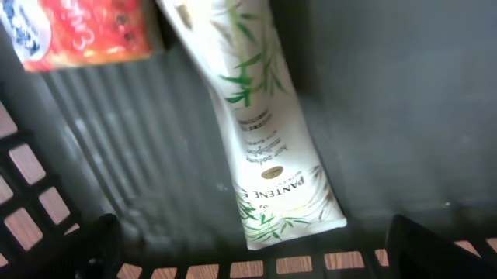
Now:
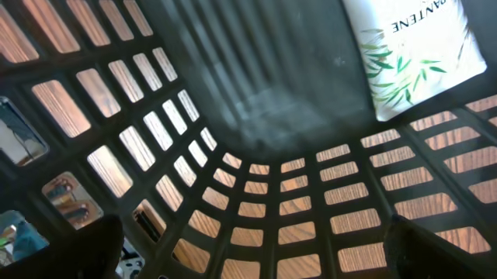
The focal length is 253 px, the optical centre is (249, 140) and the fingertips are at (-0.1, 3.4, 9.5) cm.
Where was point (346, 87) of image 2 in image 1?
[227, 210]
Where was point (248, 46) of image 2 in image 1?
[131, 151]
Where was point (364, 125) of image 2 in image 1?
[241, 248]
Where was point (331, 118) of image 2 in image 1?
[212, 232]
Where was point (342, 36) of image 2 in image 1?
[224, 168]
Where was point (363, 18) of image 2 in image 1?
[234, 174]
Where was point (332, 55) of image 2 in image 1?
[215, 180]
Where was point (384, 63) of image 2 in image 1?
[250, 214]
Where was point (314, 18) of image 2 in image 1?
[198, 148]
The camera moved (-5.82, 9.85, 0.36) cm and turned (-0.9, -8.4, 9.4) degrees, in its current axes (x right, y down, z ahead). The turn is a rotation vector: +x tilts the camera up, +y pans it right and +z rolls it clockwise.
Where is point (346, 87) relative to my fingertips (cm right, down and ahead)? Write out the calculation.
Same point in image 1: (227, 210)
Lens distortion: small
Corrected for the turn = (227, 210) rotated by (0.9, 8.4, -9.4) degrees = (275, 205)
Disparity in y = 205 − 87 = 118 px
Pixels from centre = 205 − 140 = 65 px
Depth = (focal length × move down − pixels from centre × move ahead) ÷ disparity = (253 × 9.85 − 65 × 0.36) ÷ 118 = (2492.05 − 23.4) ÷ 118 = 2468.65 ÷ 118 = 20.9 cm
Right of the camera = (x − centre x) × depth ÷ focal length = (346 − 249) × 20.9 ÷ 253 = 8.0 cm
Down from the camera = (y − centre y) × depth ÷ focal length = (87 − 140) × 20.9 ÷ 253 = -4.4 cm
Offset = (right, down, depth) − fingertips = (8.0, -4.4, 20.9) − (-0.1, 3.4, 9.5) = (8.1, -7.8, 11.4) cm
Between the fingers? no
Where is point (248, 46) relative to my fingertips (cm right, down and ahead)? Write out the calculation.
Same point in image 1: (131, 151)
Lens distortion: small
Corrected for the turn = (131, 151) rotated by (0.9, 8.4, -9.4) degrees = (176, 162)
Disparity in y = 162 − 46 = 116 px
Pixels from centre = 162 − 140 = 22 px
Depth = (focal length × move down − pixels from centre × move ahead) ÷ disparity = (253 × 9.85 − 22 × 0.36) ÷ 116 = (2492.05 − 7.92) ÷ 116 = 2484.13 ÷ 116 = 21.4 cm
Right of the camera = (x − centre x) × depth ÷ focal length = (248 − 249) × 21.4 ÷ 253 = -0.1 cm
Down from the camera = (y − centre y) × depth ÷ focal length = (46 − 140) × 21.4 ÷ 253 = -8.0 cm
Offset = (right, down, depth) − fingertips = (-0.1, -8.0, 21.4) − (-0.1, 3.4, 9.5) = (0.0, -11.4, 11.9) cm
Between the fingers? no
